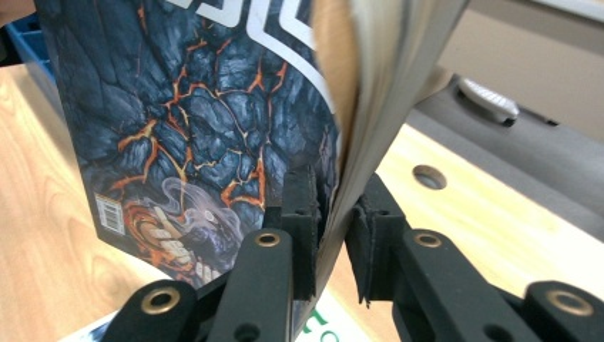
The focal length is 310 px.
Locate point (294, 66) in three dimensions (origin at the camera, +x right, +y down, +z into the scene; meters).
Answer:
(-0.002, -0.030, 0.090)

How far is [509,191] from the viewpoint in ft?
1.433

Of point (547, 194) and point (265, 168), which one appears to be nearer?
point (265, 168)

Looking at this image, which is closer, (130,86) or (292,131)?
(292,131)

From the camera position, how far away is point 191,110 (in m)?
0.130

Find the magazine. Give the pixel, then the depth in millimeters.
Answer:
(193,120), 134 millimeters

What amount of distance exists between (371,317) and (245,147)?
228 mm

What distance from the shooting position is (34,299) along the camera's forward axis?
251 millimetres

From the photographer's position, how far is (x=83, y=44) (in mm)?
133

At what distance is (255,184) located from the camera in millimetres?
132

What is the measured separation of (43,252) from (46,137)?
178 millimetres

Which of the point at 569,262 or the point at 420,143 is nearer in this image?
the point at 569,262

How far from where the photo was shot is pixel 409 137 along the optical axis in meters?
0.498

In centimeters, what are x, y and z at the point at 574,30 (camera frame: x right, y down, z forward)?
(94.5, -48.3, 106.4)

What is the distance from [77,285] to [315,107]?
0.285m

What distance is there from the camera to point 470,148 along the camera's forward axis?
1.573 metres

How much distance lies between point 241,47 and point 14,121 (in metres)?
0.464

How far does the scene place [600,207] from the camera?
54.43 inches
